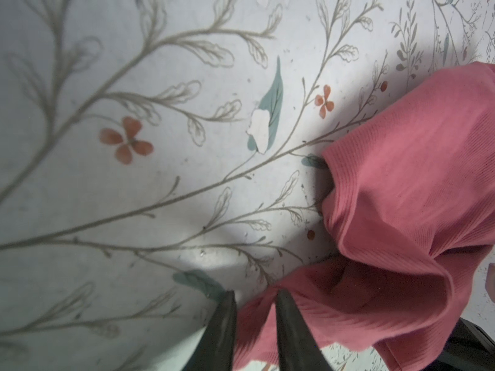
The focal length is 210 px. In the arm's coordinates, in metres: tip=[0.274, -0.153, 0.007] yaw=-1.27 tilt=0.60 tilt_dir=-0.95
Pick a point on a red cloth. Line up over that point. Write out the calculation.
Red cloth: at (433, 170)
Spot straight below the gripper: (246, 290)
Error right in the picture ~ 0.130 m
Error up in the picture ~ 0.044 m
Picture right, in the arm's axes = (cos(yaw), sin(yaw)) = (cos(-1.27), sin(-1.27)) = (0.296, -0.955)
Picture up, in the arm's axes = (-sin(yaw), cos(yaw)) = (0.955, 0.296)
Move = error right * picture right + error up * picture up = 0.130 * (0.296, -0.955) + 0.044 * (0.955, 0.296) = (0.080, -0.111) m
Goal = tip + move = (0.274, -0.153) + (0.080, -0.111) = (0.354, -0.264) m
Distance to move = sqrt(0.080**2 + (-0.111)**2) = 0.137 m
Lined up already (within 0.02 m)? 0.137 >= 0.02, so no
